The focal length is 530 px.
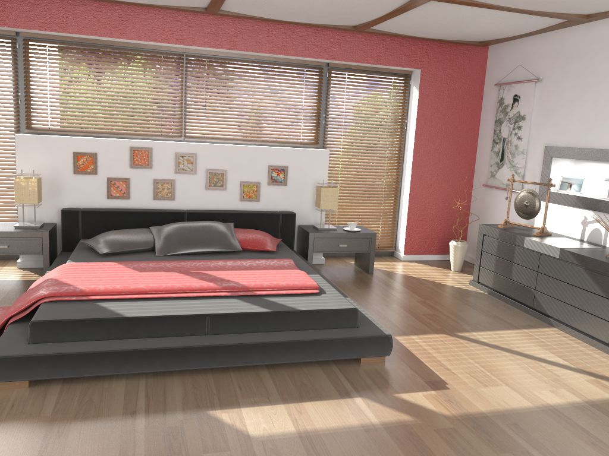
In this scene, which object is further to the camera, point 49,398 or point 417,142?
point 417,142

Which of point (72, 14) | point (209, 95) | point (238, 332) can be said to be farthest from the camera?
point (209, 95)

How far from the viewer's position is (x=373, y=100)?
5.74 m

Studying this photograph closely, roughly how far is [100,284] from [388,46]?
382 cm

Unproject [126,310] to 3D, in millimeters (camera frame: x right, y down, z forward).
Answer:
(-1005, 467, 2987)

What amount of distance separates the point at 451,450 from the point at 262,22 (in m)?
4.18

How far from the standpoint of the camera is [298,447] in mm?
2306

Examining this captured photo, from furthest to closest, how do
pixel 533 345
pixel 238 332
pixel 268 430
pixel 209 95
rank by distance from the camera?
pixel 209 95 > pixel 533 345 > pixel 238 332 > pixel 268 430

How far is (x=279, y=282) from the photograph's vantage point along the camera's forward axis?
139 inches

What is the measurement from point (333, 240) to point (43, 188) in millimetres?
2709

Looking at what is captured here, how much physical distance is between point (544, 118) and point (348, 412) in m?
3.68

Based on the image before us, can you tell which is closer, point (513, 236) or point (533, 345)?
point (533, 345)

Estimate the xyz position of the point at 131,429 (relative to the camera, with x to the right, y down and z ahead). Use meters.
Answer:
(-0.77, 0.91, 2.36)

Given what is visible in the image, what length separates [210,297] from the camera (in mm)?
3305

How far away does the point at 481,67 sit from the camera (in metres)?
5.82

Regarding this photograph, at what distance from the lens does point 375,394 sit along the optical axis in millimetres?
2822

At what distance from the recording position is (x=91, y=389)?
2.69 meters

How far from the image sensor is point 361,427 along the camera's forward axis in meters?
2.49

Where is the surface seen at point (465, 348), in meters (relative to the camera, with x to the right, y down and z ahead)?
(1.08, 0.81, 3.52)

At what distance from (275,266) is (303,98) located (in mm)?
2277

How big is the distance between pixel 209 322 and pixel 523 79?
4.07 meters

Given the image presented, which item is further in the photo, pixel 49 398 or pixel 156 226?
pixel 156 226

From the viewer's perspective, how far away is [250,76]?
17.5ft
